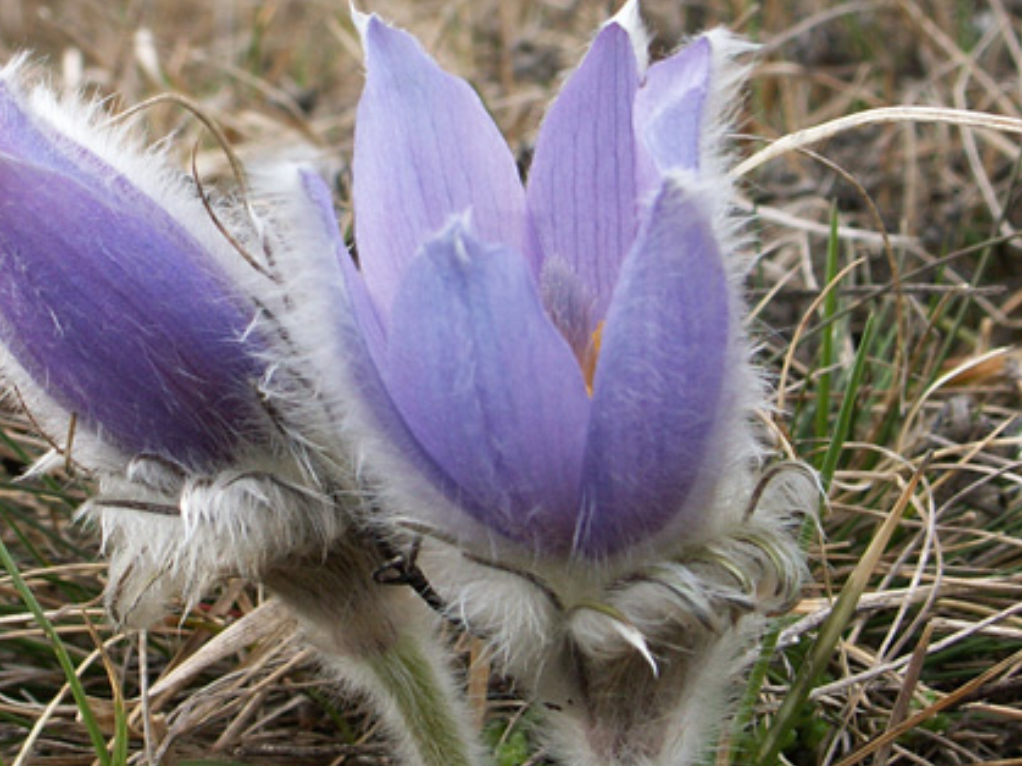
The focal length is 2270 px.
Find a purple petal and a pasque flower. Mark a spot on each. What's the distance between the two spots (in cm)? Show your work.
Purple petal: at (657, 379), depth ≈ 19.5 cm
Pasque flower: at (564, 433), depth ≈ 19.9 cm
Difference across the image ≈ 0.9 cm
Depth difference = 19.9 − 19.5 = 0.4 cm
Total distance = √(difference across the image² + depth difference²) = √(0.9² + 0.4²) = 1.0 cm
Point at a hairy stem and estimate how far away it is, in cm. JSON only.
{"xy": [403, 696], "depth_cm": 24.1}
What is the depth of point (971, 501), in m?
0.317
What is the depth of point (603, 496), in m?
0.200
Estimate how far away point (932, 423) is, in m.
0.316
